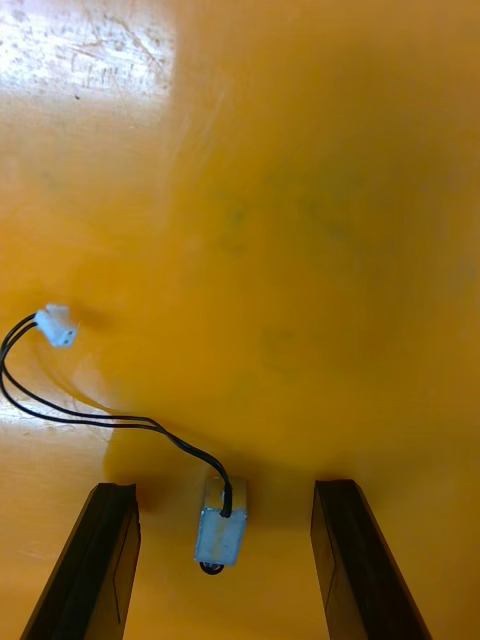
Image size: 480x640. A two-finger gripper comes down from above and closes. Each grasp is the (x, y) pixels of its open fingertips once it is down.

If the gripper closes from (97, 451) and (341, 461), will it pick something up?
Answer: No

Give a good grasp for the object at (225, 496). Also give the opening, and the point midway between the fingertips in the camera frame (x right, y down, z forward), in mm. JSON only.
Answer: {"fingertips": [[156, 499], [285, 514]], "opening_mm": 34, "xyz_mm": [-2, 51, 102]}

